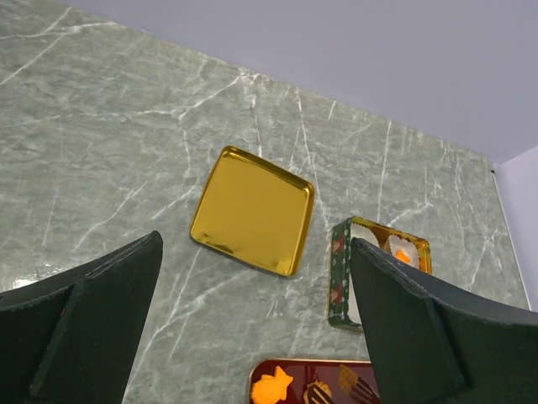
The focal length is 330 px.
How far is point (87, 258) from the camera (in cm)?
40.9
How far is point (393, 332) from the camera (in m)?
0.097
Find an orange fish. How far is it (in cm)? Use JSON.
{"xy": [270, 389], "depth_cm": 41.7}
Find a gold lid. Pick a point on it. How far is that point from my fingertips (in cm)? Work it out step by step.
Where the fingertips would meet: pixel (254, 243), depth ≈ 14.9 cm
Gold lid: pixel (253, 214), depth ≈ 52.3 cm
Forward = object depth − fingertip depth = 52.3 − 14.9 = 37.4 cm
Right of the fingertips ≈ -1.7 cm
Down from the fingertips ≈ -0.2 cm
Total distance = √(forward² + right² + down²) = √(37.4² + (-1.7)² + (-0.2)²) = 37.4 cm
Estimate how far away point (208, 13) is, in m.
0.547
